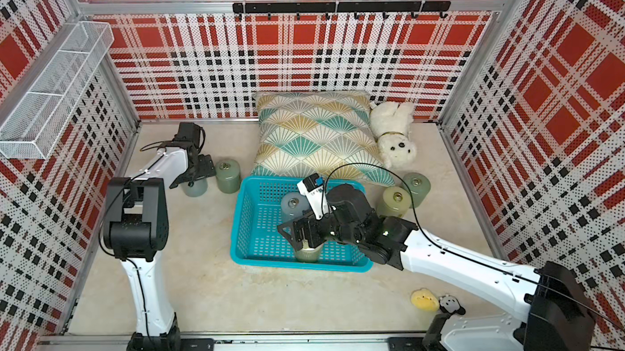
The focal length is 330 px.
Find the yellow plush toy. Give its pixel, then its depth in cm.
(423, 298), 81.1 cm
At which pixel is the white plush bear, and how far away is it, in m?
(391, 124), 1.103 m
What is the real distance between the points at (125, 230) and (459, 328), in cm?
62.9
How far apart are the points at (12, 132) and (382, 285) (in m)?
0.921
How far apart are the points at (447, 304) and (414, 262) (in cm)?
38.4
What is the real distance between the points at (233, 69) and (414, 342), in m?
0.939
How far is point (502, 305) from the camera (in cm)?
45.6
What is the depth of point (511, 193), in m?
0.937
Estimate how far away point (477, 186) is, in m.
1.092
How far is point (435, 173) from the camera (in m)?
1.093
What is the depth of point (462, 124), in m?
1.180
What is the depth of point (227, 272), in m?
0.881
